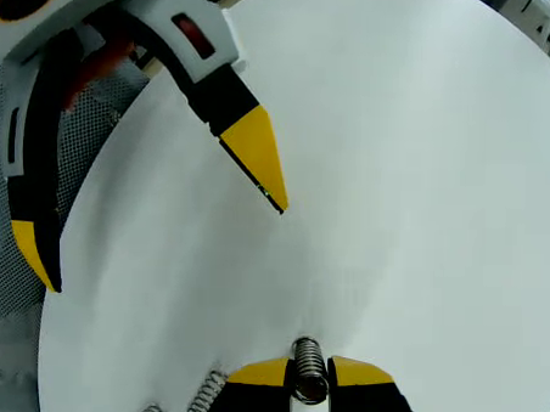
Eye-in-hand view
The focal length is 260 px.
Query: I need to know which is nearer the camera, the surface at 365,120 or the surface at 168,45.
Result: surface at 168,45
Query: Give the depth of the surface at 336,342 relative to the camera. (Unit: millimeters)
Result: 144
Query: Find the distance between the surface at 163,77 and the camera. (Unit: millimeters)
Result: 211
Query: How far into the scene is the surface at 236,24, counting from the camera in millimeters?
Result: 225
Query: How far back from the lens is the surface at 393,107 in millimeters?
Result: 186
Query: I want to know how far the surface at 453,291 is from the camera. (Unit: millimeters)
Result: 145
